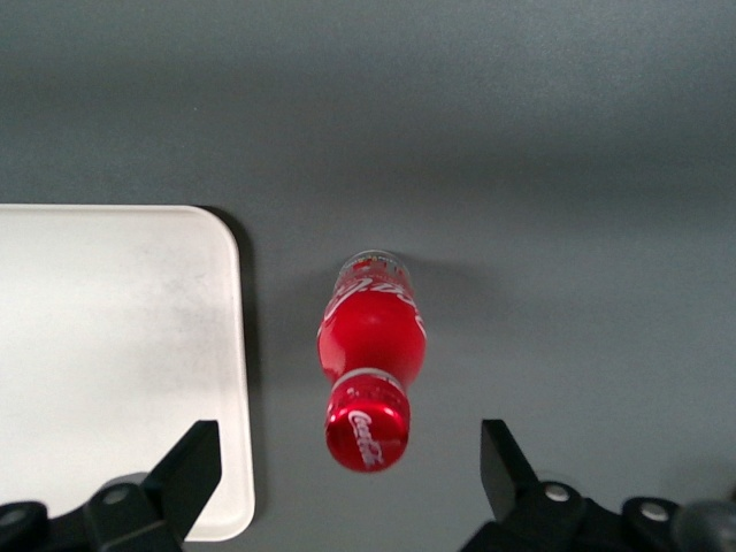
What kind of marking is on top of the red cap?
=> It has Coca-Cola written in white, flowing script.
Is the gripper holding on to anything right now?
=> No, nothing is between its fingers.
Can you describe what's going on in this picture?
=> A red Coca-Cola bottle stands on a plain grey surface, seen from above. To its left is part of a pale, round-cornered tray with nothing on it. Two black gripper fingers reach in from the bottom corners of the view.
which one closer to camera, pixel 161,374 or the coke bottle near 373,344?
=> The coke bottle near 373,344.
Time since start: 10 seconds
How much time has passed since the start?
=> 10 seconds
